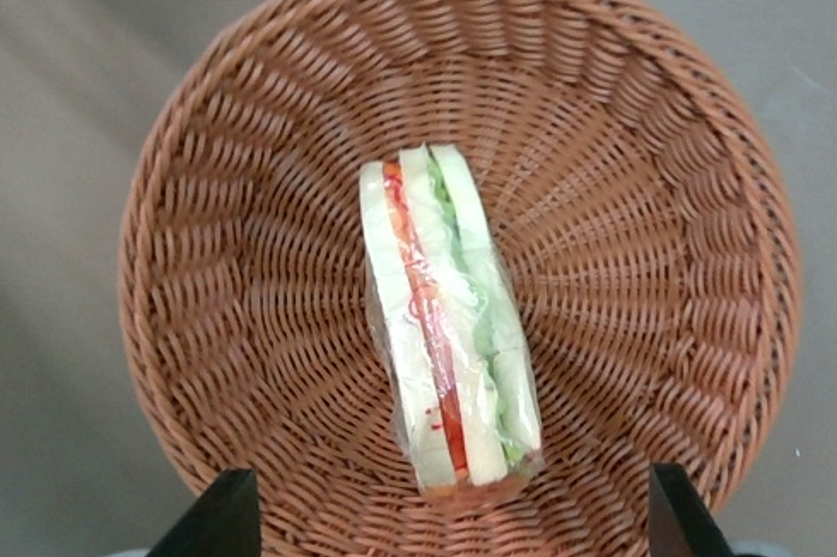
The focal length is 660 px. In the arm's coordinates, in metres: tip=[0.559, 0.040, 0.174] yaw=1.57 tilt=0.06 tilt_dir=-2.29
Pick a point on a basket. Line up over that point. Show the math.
Basket: pixel (665, 224)
Going straight down, the gripper lands at: (473, 358)
Gap right in the image ≈ 0.086 m
Gap up in the image ≈ 0.036 m
Image right, in the arm's axes = (cos(yaw), sin(yaw)) = (cos(1.57), sin(1.57)) = (0.001, 1.000)
Image up, in the arm's axes = (-sin(yaw), cos(yaw)) = (-1.000, 0.001)
Move = gap right * image right + gap up * image up = 0.086 * (0.001, 1.000) + 0.036 * (-1.000, 0.001) = (-0.036, 0.086) m
Target = tip + move = (0.559, 0.040) + (-0.036, 0.086) = (0.523, 0.126) m
Distance to move = sqrt((-0.036)^2 + 0.086^2) = 0.093 m
Lined up to begin with (within 0.02 m)? 0.093 >= 0.02, so no
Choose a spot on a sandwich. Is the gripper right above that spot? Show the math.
Sandwich: pixel (446, 323)
Going straight down, the gripper lands at: (473, 358)
Gap right in the image ≈ -0.010 m
Gap up in the image ≈ 0.009 m
Image right, in the arm's axes = (cos(yaw), sin(yaw)) = (cos(1.57), sin(1.57)) = (0.001, 1.000)
Image up, in the arm's axes = (-sin(yaw), cos(yaw)) = (-1.000, 0.001)
Move = gap right * image right + gap up * image up = -0.010 * (0.001, 1.000) + 0.009 * (-1.000, 0.001) = (-0.009, -0.010) m
Target = tip + move = (0.559, 0.040) + (-0.009, -0.010) = (0.550, 0.030) m
Distance to move = sqrt((-0.009)^2 + (-0.010)^2) = 0.013 m
Lined up (within 0.02 m)? 0.013 < 0.02, so yes
